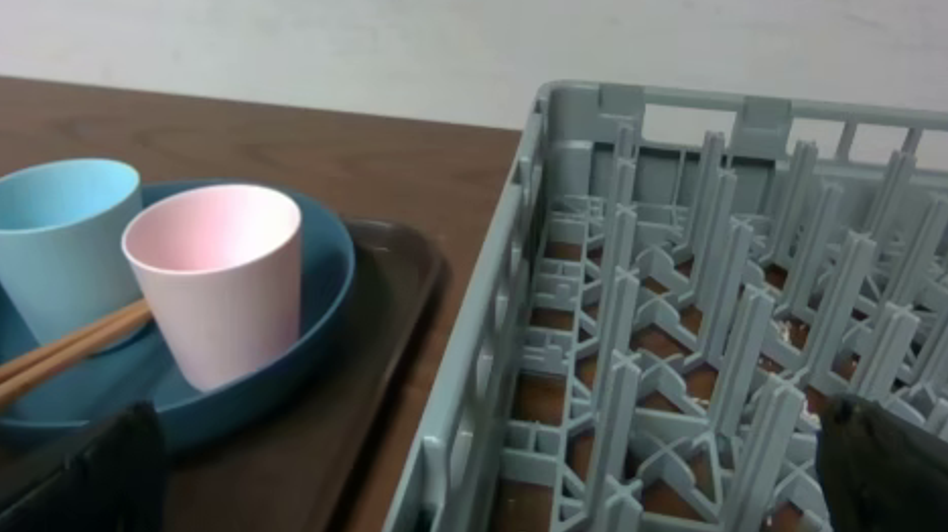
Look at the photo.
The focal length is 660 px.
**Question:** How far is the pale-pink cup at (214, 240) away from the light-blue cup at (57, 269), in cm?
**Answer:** 6.8

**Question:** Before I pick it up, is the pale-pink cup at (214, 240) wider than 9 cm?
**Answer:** nope

